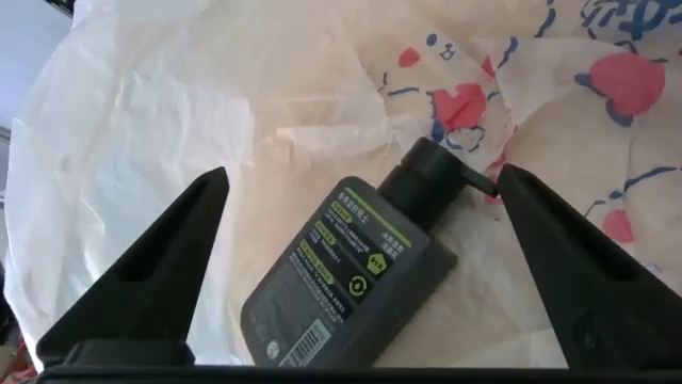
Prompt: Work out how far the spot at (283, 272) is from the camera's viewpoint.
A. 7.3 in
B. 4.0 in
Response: A. 7.3 in

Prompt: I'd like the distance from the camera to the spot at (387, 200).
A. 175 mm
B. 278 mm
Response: A. 175 mm

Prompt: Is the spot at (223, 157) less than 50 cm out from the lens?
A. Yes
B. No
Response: A. Yes

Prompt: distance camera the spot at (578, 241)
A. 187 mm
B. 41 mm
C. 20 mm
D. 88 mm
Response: D. 88 mm

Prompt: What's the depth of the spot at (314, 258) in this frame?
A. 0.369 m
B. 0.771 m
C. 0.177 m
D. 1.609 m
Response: C. 0.177 m

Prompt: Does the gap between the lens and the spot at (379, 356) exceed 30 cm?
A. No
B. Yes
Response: A. No

